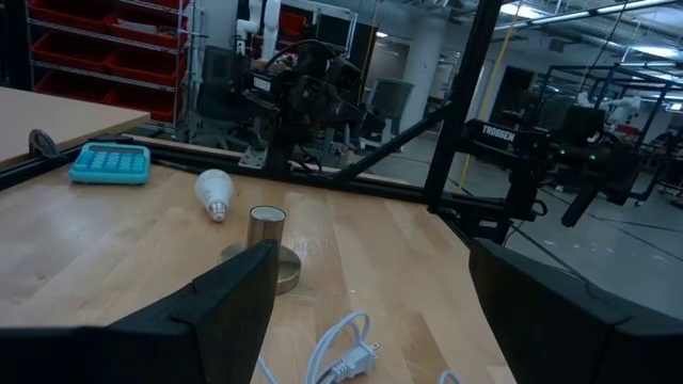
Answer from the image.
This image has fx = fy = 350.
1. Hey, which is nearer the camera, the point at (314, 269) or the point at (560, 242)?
The point at (314, 269)
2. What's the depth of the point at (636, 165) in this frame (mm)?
616 mm
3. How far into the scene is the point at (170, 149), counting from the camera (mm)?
736 mm
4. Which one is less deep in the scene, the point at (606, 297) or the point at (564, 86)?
The point at (606, 297)
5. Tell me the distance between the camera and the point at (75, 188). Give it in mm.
517 mm
